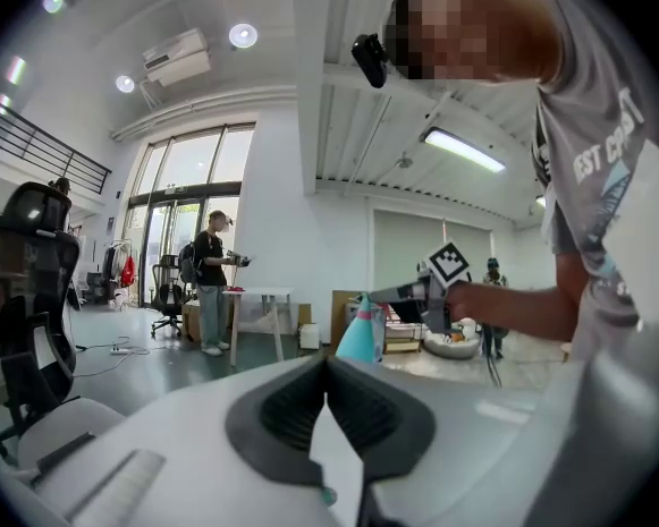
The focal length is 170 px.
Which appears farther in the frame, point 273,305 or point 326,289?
point 326,289

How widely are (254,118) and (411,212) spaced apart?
4.13m

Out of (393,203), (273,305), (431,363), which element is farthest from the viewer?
(393,203)

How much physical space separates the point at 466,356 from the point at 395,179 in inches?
125.17

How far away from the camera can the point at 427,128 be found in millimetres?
1586

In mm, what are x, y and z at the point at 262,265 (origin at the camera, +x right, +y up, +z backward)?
(-1115, -33, -2726)

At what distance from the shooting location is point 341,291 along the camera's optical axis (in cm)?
283.5

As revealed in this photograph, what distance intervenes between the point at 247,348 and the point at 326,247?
1.95 metres

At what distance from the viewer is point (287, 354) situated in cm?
185.7

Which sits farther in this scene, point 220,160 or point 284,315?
point 220,160

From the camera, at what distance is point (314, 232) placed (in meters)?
2.90

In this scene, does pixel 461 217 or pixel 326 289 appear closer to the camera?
pixel 326 289

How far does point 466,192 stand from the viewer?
2.81m

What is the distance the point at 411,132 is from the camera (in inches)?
66.76

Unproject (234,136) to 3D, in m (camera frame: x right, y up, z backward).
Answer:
(-2.209, 3.055, -3.201)

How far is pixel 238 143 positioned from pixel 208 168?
0.90 metres

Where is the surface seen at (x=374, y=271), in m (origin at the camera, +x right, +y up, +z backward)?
(0.818, -0.140, -3.037)

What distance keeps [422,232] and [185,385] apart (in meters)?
4.18

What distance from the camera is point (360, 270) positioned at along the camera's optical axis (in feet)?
9.74

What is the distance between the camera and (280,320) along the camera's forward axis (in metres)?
2.49

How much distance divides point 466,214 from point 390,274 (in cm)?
253.6

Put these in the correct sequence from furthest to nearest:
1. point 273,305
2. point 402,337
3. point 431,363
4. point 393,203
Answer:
point 393,203 > point 402,337 > point 431,363 > point 273,305

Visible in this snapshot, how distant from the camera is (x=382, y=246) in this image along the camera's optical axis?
10.192 feet
